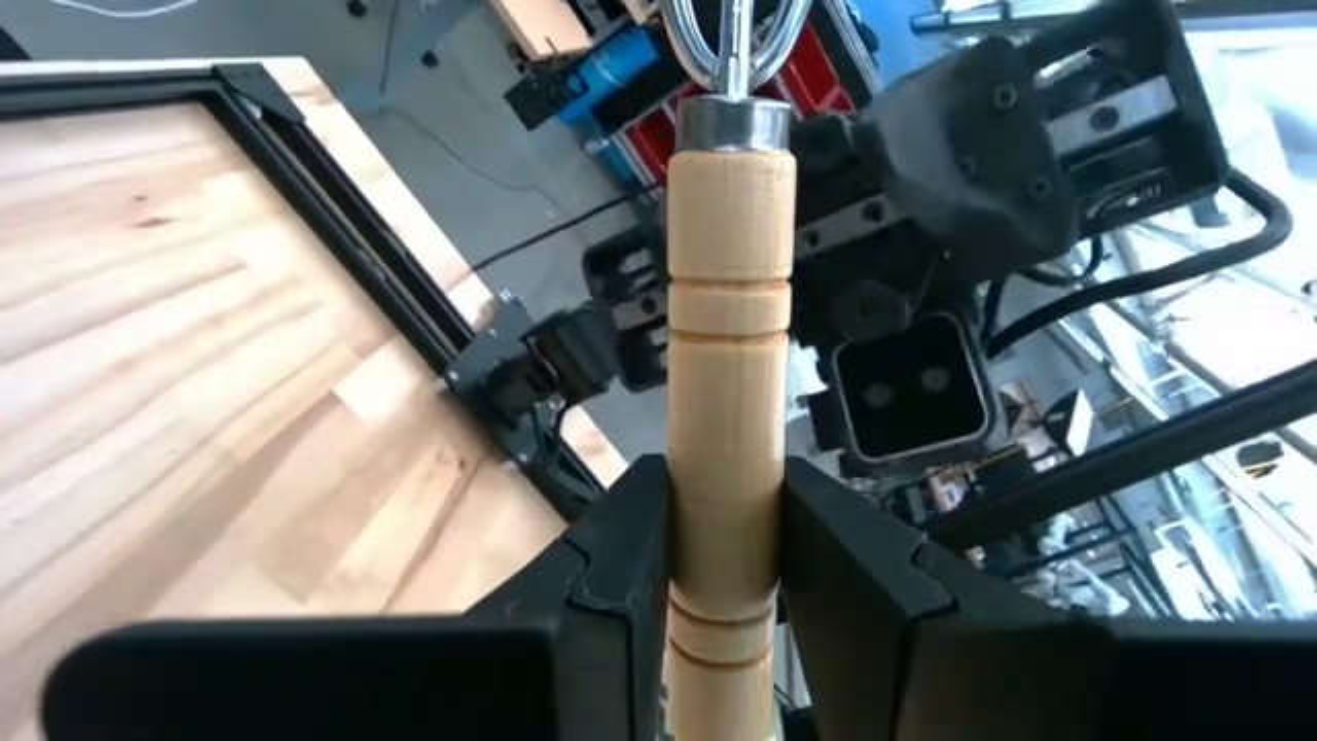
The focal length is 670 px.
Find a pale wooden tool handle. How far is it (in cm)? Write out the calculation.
Position in the image: (729, 186)
Edges: (670, 444), (783, 448)
Size in pixels = √((783 - 670)² + (448 - 444)²) = 113 px
Real size ≈ 1.6 cm
Distance = focal length · real size / size in pixels = 670 · 1.6 / 113 = 9.5 cm
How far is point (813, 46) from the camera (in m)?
4.19
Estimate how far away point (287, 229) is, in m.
0.58
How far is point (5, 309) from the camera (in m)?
0.37
